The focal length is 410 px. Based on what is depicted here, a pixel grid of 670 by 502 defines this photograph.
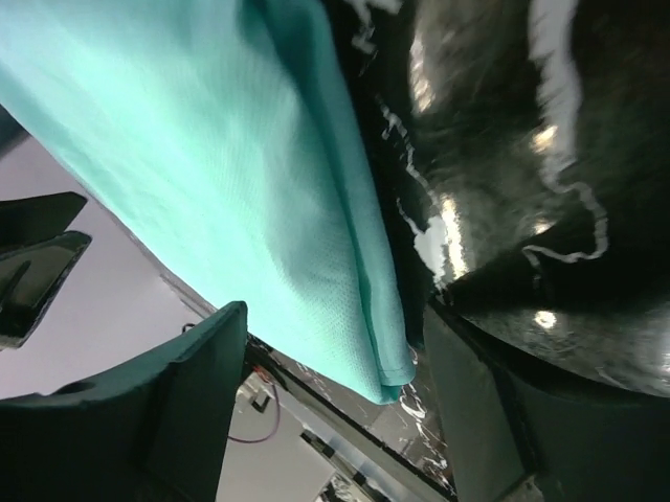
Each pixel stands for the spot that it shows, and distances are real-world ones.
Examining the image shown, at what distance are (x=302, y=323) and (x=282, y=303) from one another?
13mm

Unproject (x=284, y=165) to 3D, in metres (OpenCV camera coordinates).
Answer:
(-0.015, -0.025, 0.114)

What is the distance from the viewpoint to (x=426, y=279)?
0.454 ft

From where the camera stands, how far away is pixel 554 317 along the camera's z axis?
4.25 inches

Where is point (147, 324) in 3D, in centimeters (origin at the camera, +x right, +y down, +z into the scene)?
(-43.2, 15.6, 91.6)

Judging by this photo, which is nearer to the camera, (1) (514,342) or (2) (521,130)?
(2) (521,130)

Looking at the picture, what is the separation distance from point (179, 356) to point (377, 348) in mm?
86

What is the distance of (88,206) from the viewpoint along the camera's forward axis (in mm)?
742

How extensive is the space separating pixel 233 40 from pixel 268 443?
107.97 inches

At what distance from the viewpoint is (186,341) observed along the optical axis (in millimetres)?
104

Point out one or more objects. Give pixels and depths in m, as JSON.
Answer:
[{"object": "teal shirt", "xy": [240, 179], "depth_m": 0.136}]

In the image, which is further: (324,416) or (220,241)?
(324,416)

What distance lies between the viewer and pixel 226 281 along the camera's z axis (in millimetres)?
225

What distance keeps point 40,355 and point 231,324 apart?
86.4cm

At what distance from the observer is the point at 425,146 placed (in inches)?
3.81

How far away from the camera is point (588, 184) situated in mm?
76

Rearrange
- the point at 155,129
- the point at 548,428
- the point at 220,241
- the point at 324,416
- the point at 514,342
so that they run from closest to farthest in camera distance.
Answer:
the point at 548,428, the point at 514,342, the point at 155,129, the point at 220,241, the point at 324,416

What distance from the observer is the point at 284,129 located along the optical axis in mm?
104
